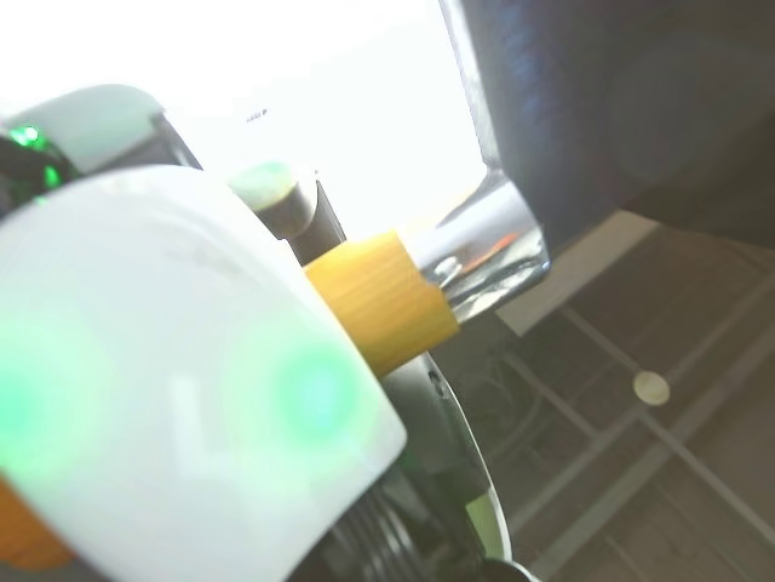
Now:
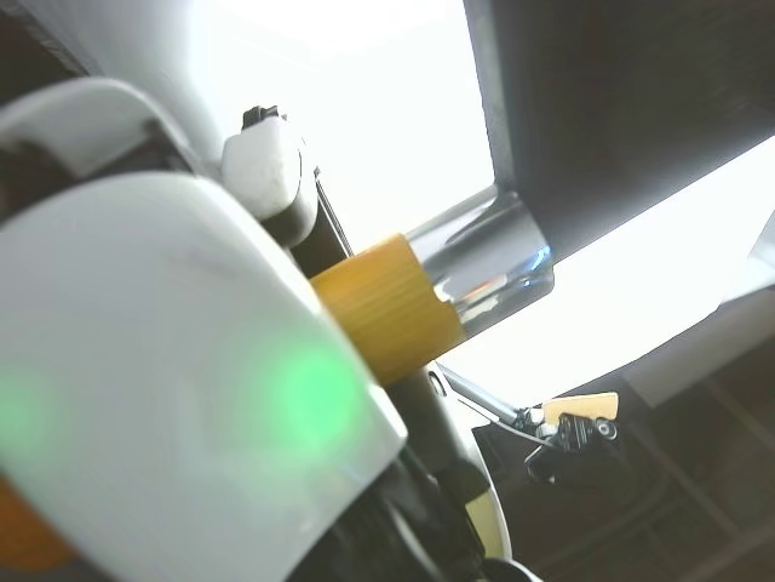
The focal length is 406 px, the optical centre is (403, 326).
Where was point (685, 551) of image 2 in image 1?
[558, 457]
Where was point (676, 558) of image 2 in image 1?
[551, 465]
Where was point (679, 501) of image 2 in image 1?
[551, 416]
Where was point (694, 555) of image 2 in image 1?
[564, 460]
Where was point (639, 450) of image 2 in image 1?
[515, 378]
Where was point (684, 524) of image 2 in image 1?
[556, 435]
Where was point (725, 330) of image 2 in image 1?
[575, 259]
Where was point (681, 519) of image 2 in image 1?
[553, 432]
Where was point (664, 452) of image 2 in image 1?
[535, 376]
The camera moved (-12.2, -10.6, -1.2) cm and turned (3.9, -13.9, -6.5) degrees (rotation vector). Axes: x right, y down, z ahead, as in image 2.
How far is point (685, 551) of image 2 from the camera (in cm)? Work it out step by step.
Match in image 1: (558, 457)
Lens distortion: too large to triangulate
Estimated depth ≈ 180.5 cm
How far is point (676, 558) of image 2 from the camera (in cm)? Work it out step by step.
Match in image 1: (551, 465)
Lens distortion: too large to triangulate
Estimated depth ≈ 180.8 cm
